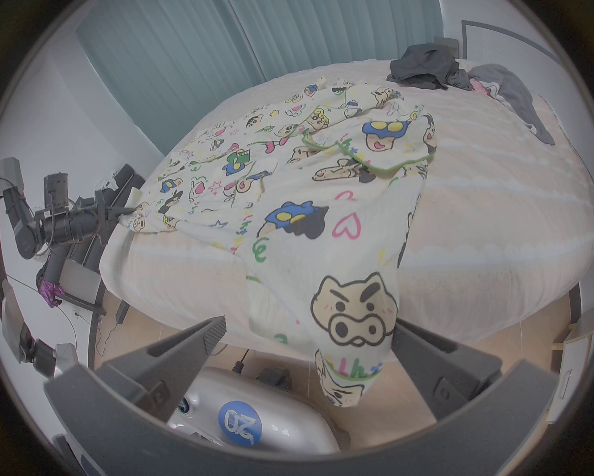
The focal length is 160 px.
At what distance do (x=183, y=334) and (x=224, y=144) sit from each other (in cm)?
36.3

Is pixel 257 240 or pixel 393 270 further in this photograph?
pixel 257 240

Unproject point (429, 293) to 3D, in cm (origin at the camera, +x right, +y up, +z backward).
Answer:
(9.2, -3.8, -8.7)

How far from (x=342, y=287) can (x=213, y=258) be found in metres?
0.127

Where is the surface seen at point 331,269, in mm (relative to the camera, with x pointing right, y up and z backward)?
(22, -20, -100)

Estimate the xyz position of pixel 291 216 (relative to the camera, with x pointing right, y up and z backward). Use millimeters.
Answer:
(-4, 17, -130)

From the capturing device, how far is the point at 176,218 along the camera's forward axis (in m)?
0.207

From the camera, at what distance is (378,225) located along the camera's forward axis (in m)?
0.104

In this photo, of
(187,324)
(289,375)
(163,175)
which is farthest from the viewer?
(289,375)

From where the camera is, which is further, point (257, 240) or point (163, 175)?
point (163, 175)

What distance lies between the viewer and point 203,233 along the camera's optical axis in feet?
0.535

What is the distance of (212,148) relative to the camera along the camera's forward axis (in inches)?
12.44

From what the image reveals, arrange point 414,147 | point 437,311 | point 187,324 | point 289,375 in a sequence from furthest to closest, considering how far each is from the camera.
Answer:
point 289,375, point 187,324, point 414,147, point 437,311

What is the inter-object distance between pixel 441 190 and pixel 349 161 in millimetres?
92

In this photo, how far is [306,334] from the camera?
10.1cm

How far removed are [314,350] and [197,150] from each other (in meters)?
0.496

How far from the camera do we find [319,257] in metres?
0.106

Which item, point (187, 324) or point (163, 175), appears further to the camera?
point (163, 175)

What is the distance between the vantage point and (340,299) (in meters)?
0.090

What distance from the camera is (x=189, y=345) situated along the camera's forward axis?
0.177 ft

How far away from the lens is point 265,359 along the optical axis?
0.446 meters

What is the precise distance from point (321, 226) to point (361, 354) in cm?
8.6

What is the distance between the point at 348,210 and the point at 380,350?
0.095 meters
